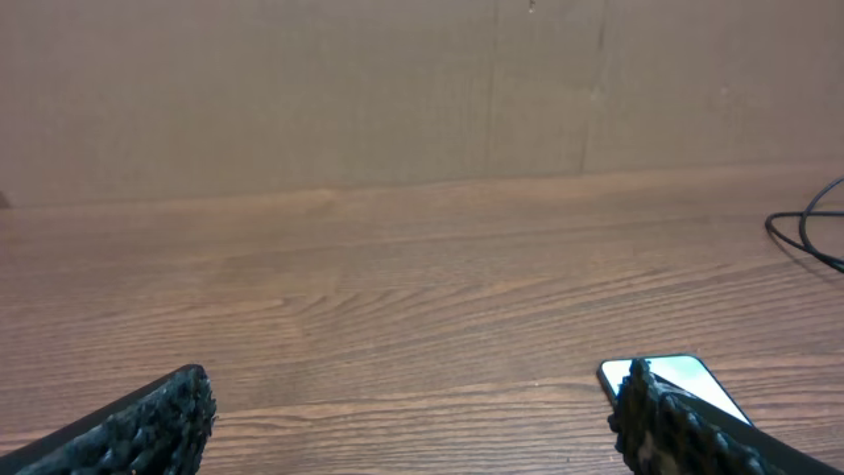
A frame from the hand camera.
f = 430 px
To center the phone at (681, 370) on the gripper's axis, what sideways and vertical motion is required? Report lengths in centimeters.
It's 18.2 cm to the right and 14.2 cm down in the gripper's frame.
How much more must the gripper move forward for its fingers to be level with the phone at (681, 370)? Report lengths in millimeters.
Still 157 mm.
